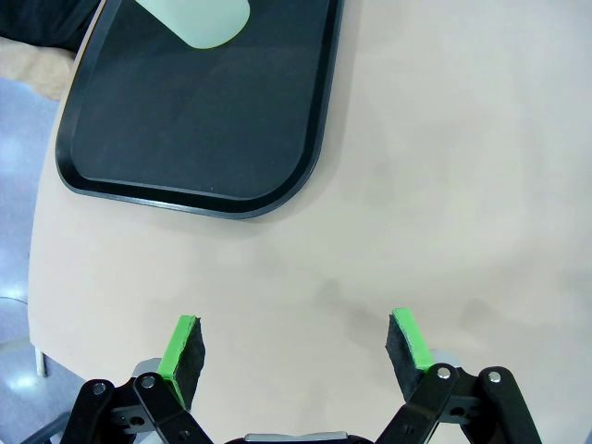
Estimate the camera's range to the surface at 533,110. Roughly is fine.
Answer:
around 20 centimeters
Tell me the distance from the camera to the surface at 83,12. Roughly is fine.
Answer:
around 33 centimeters
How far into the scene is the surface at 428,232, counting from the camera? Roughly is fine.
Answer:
around 21 centimeters
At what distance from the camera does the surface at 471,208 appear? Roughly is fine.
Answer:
around 21 centimeters
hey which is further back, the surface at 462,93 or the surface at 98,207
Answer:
the surface at 98,207
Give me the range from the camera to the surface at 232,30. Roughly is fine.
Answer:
around 24 centimeters
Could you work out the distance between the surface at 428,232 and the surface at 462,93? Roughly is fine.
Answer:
around 11 centimeters
